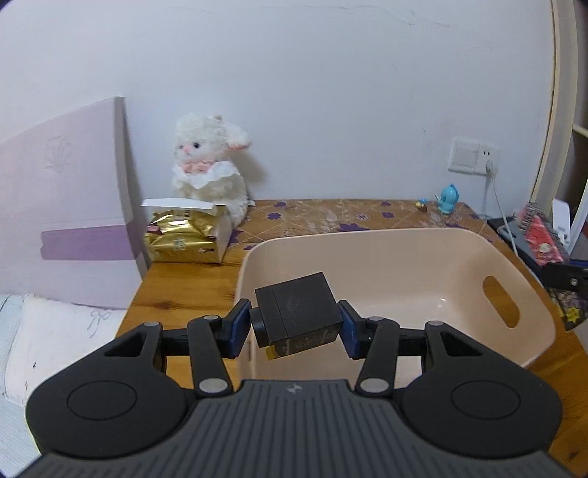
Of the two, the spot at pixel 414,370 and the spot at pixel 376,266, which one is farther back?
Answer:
The spot at pixel 376,266
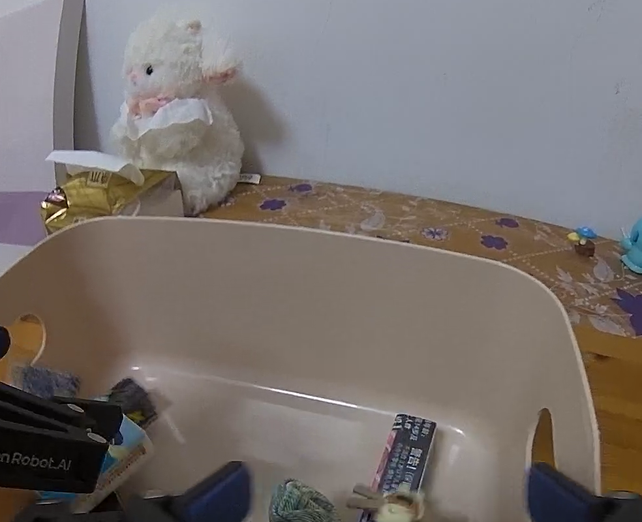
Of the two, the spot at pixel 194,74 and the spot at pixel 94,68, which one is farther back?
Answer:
The spot at pixel 94,68
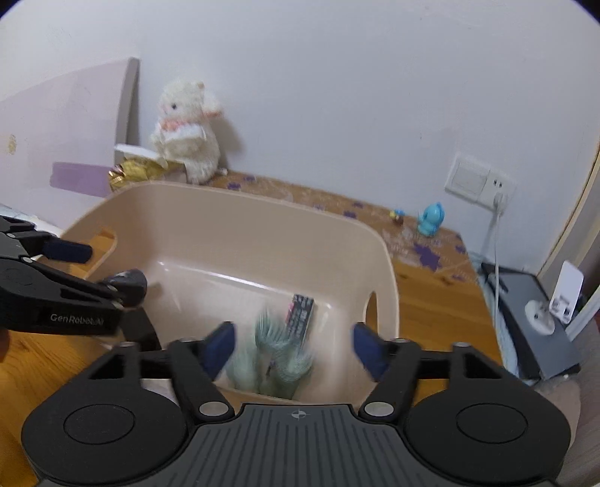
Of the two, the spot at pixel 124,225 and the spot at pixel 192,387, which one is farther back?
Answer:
The spot at pixel 124,225
